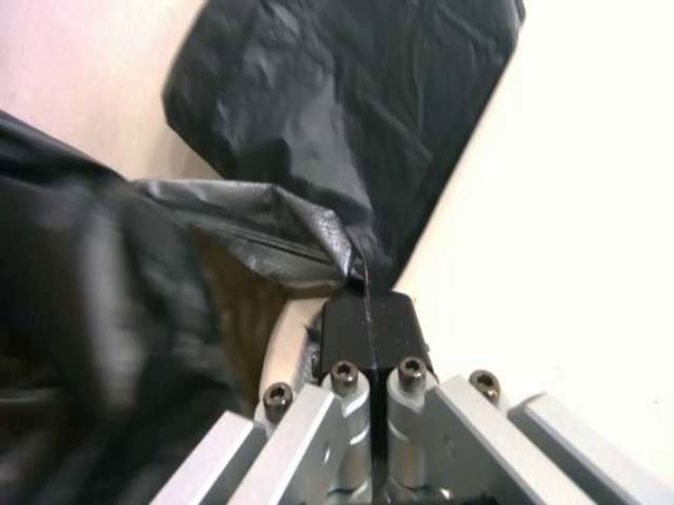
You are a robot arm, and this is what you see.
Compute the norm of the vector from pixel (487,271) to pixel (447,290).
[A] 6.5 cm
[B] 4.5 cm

[B] 4.5 cm

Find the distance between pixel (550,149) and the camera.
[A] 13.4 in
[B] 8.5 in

[A] 13.4 in

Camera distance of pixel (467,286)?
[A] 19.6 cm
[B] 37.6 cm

[B] 37.6 cm

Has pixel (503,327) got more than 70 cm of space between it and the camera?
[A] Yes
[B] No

[B] No

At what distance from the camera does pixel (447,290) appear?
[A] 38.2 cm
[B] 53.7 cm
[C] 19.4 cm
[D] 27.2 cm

[A] 38.2 cm

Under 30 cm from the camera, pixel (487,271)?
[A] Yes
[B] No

[B] No

